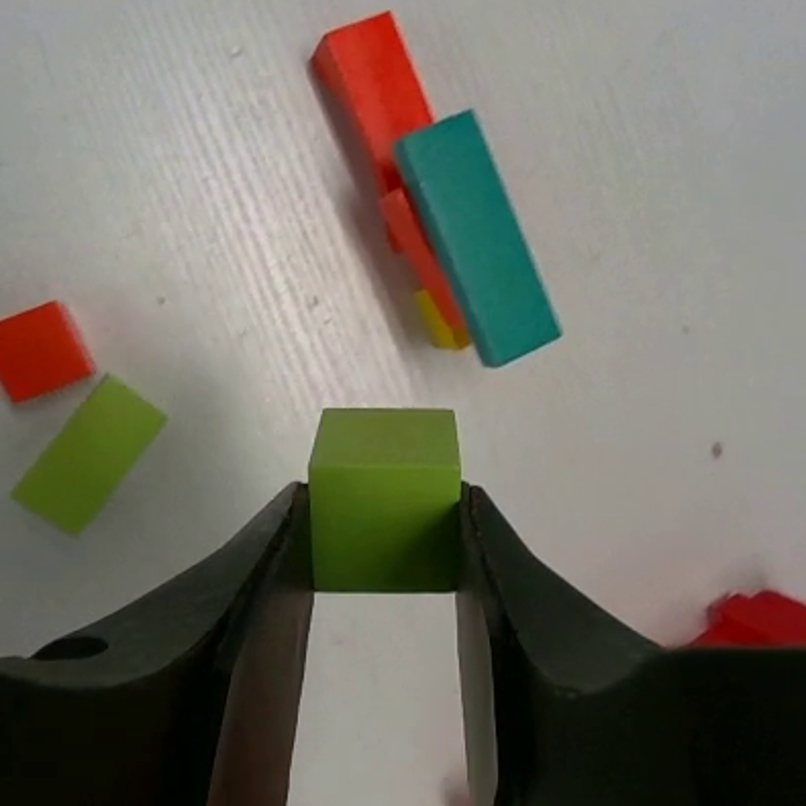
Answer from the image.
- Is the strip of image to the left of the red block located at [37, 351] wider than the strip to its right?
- no
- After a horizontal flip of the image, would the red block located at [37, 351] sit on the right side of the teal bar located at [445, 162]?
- yes
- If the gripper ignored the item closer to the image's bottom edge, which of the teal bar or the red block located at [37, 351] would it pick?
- the teal bar
